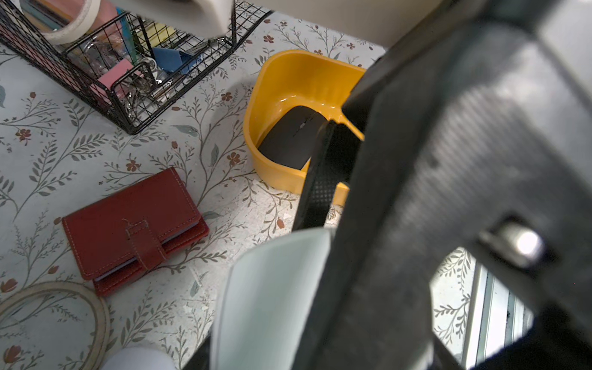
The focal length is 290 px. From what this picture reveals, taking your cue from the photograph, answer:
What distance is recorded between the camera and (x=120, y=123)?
33.8cm

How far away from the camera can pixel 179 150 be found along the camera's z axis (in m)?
0.343

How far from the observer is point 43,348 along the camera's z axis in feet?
0.815

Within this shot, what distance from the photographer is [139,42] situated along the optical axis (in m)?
0.363

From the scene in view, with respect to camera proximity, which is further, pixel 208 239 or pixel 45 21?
pixel 45 21

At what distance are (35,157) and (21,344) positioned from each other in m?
0.168

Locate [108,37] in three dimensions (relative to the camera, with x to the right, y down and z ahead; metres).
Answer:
(-0.205, -0.152, 0.333)

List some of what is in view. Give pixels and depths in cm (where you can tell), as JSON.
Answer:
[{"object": "black mouse", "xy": [292, 136], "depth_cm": 34.6}, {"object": "white mouse", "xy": [262, 327]}, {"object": "red wallet", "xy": [136, 229], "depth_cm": 27.7}, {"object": "tape ring", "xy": [34, 340]}]

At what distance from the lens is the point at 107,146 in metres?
0.332

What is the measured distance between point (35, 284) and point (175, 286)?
4.28 inches

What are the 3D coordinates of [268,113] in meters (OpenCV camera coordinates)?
(-0.034, -0.085, 0.372)

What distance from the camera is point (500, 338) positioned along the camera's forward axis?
11.82 inches

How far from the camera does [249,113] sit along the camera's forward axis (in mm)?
300

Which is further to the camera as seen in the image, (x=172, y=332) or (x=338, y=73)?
(x=338, y=73)

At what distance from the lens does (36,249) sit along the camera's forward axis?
0.916 ft

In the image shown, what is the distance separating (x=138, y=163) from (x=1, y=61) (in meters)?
0.206

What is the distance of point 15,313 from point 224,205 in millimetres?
184

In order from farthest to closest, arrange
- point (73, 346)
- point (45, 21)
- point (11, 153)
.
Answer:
point (45, 21) → point (11, 153) → point (73, 346)
